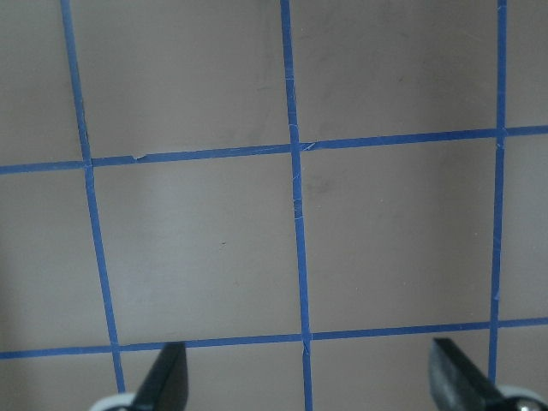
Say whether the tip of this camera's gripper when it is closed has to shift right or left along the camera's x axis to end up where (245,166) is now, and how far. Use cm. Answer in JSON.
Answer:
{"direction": "left", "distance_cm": 4.7}

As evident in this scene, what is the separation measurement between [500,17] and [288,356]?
46.5 centimetres

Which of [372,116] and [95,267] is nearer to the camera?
[372,116]

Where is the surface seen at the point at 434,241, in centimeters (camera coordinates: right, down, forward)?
(19.1, 4.1, 47.6)

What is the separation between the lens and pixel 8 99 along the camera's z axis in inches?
17.96

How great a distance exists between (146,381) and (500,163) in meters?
0.467

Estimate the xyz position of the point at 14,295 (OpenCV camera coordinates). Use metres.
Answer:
(-0.324, 0.110, 0.491)

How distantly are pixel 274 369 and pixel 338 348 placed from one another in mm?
86

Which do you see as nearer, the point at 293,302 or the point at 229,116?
the point at 229,116

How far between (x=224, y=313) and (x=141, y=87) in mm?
286

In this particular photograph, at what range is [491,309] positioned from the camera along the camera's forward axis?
489mm

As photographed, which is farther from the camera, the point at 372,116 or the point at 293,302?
the point at 293,302

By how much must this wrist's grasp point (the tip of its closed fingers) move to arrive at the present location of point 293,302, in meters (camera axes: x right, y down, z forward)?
(0.010, 0.060, 0.330)

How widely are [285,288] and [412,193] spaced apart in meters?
0.190

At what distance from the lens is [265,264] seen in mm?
483

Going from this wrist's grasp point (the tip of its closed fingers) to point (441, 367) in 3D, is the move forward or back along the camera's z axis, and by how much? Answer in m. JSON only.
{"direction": "back", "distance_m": 0.028}

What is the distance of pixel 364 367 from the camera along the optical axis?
0.503 m

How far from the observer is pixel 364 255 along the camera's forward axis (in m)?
0.480

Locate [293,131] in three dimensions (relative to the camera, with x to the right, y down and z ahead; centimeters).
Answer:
(2.1, -8.7, 45.8)

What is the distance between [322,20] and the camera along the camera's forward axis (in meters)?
0.439

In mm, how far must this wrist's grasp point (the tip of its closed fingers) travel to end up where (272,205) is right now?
317

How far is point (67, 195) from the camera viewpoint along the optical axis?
1.548ft

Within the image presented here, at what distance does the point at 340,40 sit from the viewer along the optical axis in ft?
1.451

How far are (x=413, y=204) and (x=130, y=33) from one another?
0.378 m

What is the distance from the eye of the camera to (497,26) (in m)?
0.438
